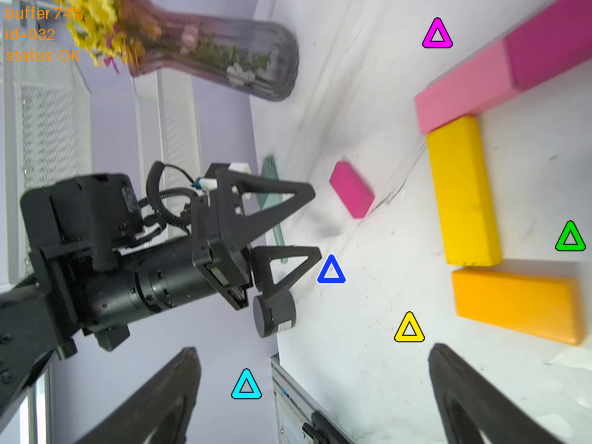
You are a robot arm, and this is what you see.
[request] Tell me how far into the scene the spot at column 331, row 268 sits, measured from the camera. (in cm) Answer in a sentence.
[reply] From the lens, the spot at column 331, row 268 is about 33.6 cm away.
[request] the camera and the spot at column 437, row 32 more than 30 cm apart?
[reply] no
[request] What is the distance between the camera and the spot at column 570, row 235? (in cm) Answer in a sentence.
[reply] The distance between the lens and the spot at column 570, row 235 is 12.3 cm.
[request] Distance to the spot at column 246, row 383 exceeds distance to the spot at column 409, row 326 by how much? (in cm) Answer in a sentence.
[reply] The spot at column 246, row 383 is farther from the camera than the spot at column 409, row 326 by 37.4 cm.
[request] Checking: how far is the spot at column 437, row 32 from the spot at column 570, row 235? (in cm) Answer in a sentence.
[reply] The spot at column 437, row 32 and the spot at column 570, row 235 are 15.5 cm apart.
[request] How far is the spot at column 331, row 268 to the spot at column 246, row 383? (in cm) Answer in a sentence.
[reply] The distance of the spot at column 331, row 268 from the spot at column 246, row 383 is about 42.7 cm.
